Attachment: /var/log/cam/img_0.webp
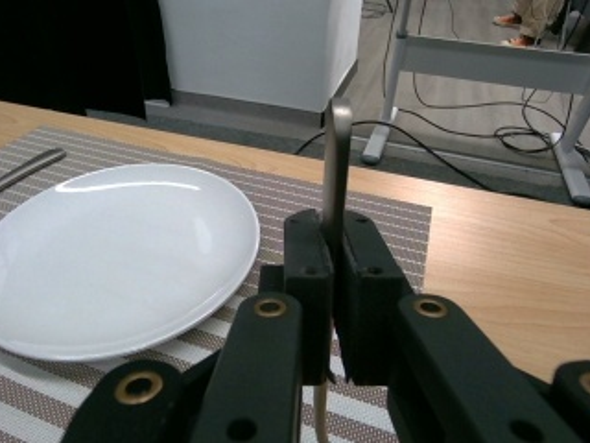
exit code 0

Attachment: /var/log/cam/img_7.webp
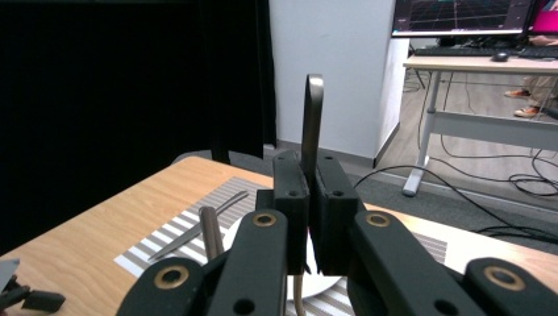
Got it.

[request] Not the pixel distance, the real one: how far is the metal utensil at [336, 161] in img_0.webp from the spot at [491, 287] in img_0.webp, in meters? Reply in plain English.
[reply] Around 0.251m, point to point.
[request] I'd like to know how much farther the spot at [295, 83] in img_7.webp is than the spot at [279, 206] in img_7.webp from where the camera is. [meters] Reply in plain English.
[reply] Something like 1.924m.
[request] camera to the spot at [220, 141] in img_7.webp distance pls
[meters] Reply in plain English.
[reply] Maybe 1.805m.
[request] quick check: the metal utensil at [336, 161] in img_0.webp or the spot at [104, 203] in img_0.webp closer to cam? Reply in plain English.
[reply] The metal utensil at [336, 161] in img_0.webp, by the look of it.
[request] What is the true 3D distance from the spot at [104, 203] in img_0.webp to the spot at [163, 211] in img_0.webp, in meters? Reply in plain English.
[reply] Around 0.054m, point to point.
